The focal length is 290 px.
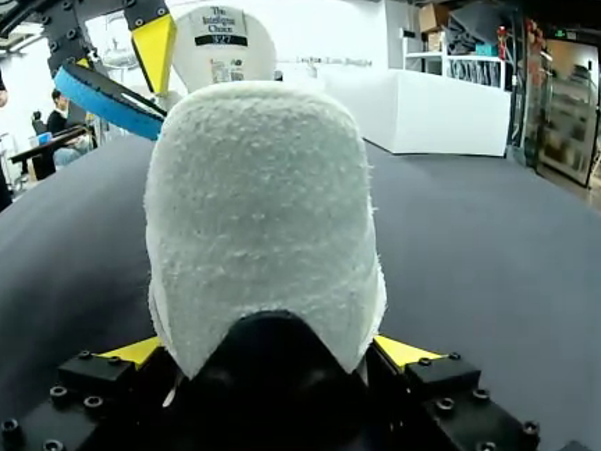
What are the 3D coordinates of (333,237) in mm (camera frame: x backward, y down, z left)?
(-73, 3, -8)

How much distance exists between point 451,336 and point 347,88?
58.1 centimetres

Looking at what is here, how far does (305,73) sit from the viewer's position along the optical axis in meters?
3.669

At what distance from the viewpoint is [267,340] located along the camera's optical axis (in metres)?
0.070

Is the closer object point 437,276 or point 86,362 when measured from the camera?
point 86,362

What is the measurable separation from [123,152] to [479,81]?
3719mm

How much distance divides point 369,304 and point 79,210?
0.348 m

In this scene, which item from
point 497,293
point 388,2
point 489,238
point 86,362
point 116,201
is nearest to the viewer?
point 86,362

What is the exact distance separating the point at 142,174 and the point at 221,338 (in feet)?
1.308

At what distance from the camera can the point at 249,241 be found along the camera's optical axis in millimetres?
69

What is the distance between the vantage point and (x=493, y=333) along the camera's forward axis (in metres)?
0.133

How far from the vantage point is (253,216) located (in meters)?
0.068

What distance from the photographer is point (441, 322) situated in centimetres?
14.5

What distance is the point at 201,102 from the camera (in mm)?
62

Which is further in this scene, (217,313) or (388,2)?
(388,2)

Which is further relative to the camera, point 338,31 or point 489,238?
point 338,31

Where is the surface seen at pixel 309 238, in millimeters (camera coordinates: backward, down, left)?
(-71, 3, -2)

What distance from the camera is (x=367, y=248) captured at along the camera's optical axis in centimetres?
7.9

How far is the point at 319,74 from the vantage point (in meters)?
3.738

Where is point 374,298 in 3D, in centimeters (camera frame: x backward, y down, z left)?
(-8.5, 2.2, -2.3)

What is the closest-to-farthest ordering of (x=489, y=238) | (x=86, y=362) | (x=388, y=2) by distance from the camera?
(x=86, y=362) < (x=489, y=238) < (x=388, y=2)

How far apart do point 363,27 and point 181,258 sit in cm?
532.6

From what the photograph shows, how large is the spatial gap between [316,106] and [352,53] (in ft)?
16.662
